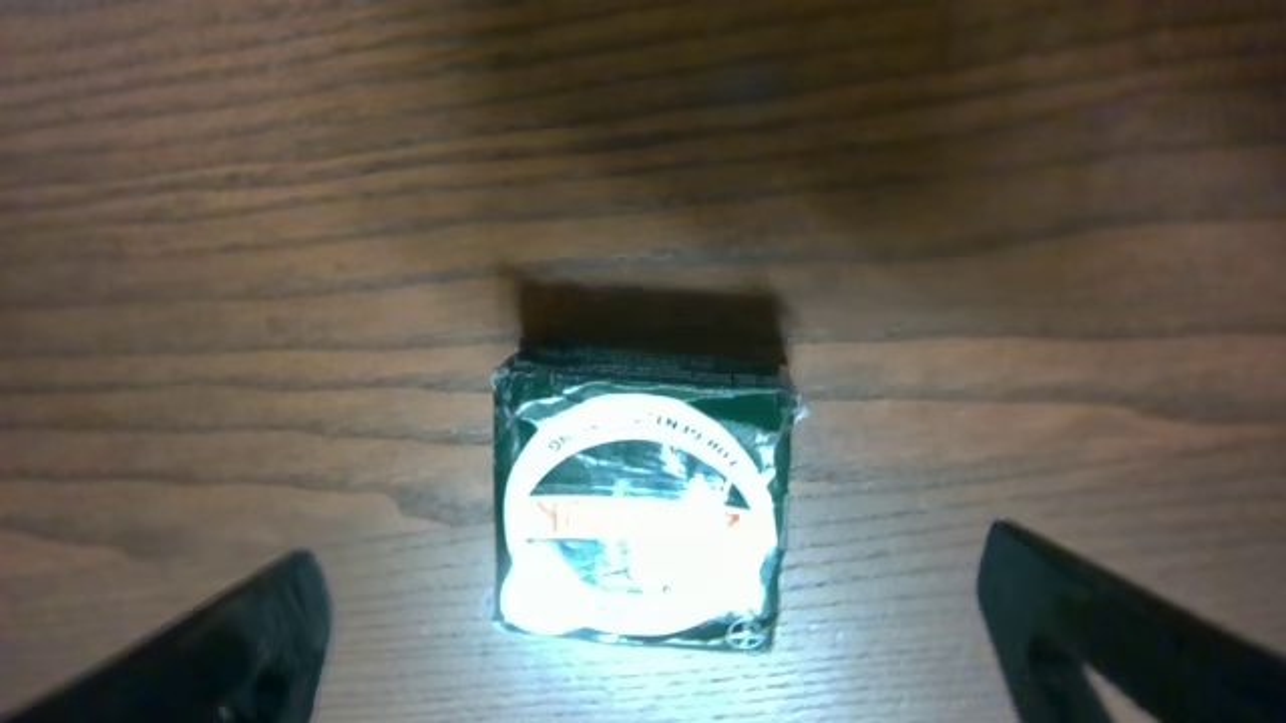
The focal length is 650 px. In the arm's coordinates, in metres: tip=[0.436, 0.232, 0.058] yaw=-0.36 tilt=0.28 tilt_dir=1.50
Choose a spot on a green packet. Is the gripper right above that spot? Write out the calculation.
Green packet: at (639, 434)
Spot straight below the gripper: (653, 496)
Offset right in the picture ≈ -0.003 m
Offset up in the picture ≈ 0.013 m
Picture right, in the arm's axes = (cos(yaw), sin(yaw)) = (cos(-0.36), sin(-0.36)) = (0.936, -0.352)
Picture up, in the arm's axes = (-sin(yaw), cos(yaw)) = (0.352, 0.936)
Move = offset right × picture right + offset up × picture up = -0.003 × (0.936, -0.352) + 0.013 × (0.352, 0.936) = (0.002, 0.013) m
Goal = tip + move = (0.436, 0.232) + (0.002, 0.013) = (0.438, 0.245) m
Length of the move = √(0.002² + 0.013²) = 0.013 m
Lined up (within 0.02 m)? 0.013 < 0.02, so yes
